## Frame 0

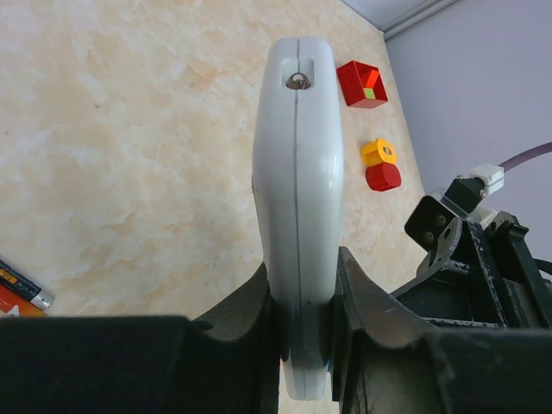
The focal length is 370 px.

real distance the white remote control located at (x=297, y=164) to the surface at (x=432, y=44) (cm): 88.7
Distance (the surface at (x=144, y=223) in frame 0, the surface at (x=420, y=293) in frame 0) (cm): 21.0
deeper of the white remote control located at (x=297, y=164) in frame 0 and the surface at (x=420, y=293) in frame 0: surface at (x=420, y=293) in frame 0
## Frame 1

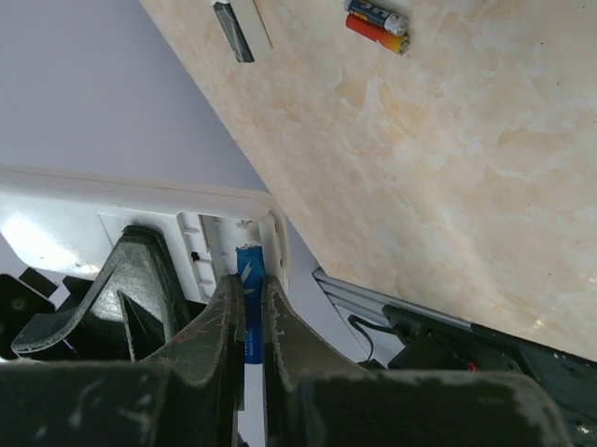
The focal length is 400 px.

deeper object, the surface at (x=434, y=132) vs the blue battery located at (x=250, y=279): surface at (x=434, y=132)
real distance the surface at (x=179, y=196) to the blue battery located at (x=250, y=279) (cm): 3.7
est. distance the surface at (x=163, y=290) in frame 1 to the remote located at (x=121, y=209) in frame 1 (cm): 3.4
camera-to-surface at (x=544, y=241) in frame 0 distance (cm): 66.7
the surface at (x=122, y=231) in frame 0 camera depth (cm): 28.3
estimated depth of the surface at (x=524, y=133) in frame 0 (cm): 68.4
